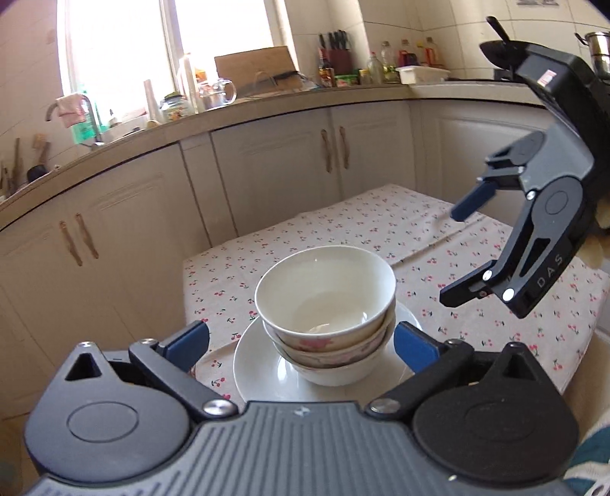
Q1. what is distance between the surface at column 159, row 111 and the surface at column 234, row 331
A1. 1042mm

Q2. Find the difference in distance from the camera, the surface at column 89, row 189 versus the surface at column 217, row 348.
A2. 257mm

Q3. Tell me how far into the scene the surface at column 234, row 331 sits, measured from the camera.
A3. 363mm

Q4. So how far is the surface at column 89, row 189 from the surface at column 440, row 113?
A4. 1150mm

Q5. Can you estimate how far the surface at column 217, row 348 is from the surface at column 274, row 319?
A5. 156mm

